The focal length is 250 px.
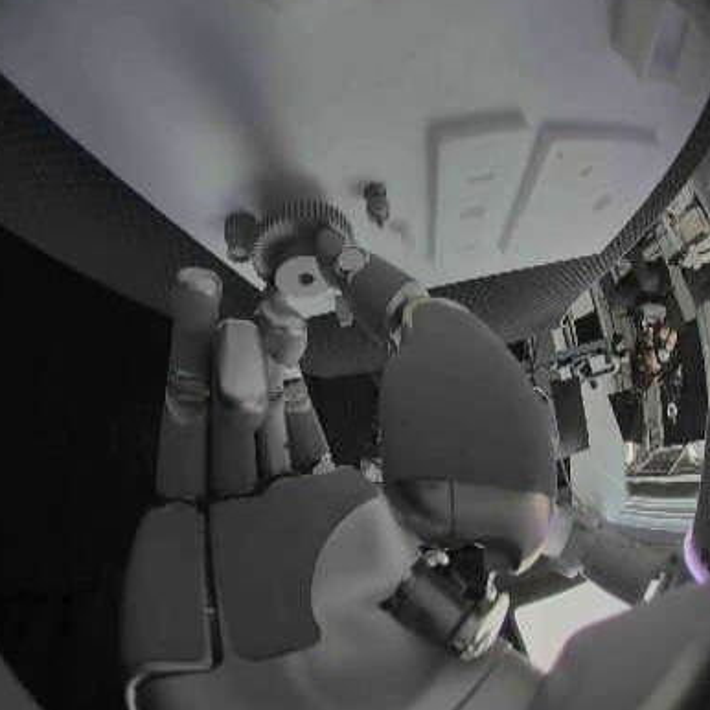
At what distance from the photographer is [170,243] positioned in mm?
150

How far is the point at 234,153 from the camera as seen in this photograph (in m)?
0.098

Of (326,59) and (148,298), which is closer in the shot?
(326,59)

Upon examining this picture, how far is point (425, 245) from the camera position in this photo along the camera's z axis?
0.614ft

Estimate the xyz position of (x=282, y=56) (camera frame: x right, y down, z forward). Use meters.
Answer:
(-0.025, -0.088, 0.062)

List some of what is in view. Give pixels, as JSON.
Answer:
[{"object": "small round gear", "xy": [295, 252]}]

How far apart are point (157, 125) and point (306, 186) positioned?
84 mm

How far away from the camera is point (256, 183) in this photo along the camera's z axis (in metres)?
0.117

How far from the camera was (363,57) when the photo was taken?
67mm

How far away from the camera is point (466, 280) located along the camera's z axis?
25.6 centimetres

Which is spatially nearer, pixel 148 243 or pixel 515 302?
pixel 148 243

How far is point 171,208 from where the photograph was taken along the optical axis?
0.117 meters

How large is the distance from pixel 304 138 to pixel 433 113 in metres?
0.062

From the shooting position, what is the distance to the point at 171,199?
111 millimetres

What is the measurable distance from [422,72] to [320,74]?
41 mm

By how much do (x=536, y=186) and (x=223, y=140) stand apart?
185 mm

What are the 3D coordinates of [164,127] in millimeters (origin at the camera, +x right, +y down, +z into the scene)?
(-87, -83, 73)

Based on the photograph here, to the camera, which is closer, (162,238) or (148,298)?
(162,238)
